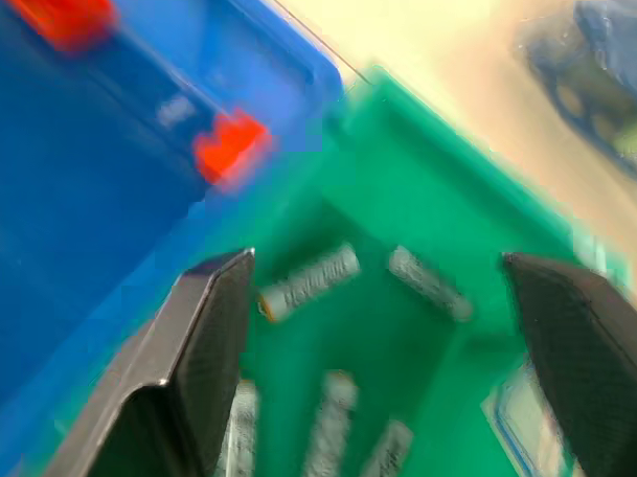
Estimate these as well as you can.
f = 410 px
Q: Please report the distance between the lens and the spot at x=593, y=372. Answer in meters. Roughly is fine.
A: Roughly 0.07 m
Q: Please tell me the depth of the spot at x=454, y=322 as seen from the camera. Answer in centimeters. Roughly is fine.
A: Roughly 21 cm
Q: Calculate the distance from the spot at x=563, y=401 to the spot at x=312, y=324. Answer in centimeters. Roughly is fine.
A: Roughly 12 cm
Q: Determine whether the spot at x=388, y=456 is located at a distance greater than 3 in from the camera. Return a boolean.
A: True
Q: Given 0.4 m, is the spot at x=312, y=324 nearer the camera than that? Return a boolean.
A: True
